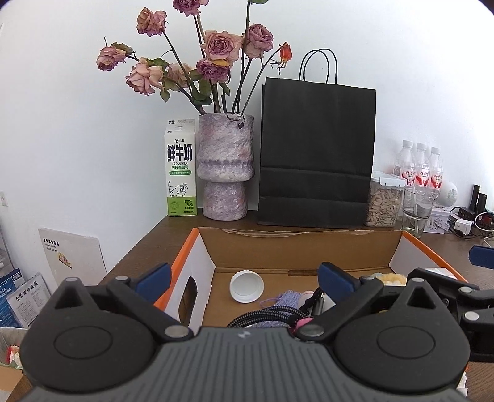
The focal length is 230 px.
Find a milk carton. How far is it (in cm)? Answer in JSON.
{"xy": [182, 168], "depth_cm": 52.4}
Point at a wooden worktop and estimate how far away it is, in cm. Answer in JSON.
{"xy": [161, 237], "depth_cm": 44.6}
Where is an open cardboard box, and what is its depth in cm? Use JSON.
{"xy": [296, 248], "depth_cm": 32.2}
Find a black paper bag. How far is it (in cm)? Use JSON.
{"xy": [316, 151], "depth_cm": 47.3}
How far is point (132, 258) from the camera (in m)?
0.36
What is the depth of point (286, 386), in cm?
3.9
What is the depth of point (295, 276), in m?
0.33
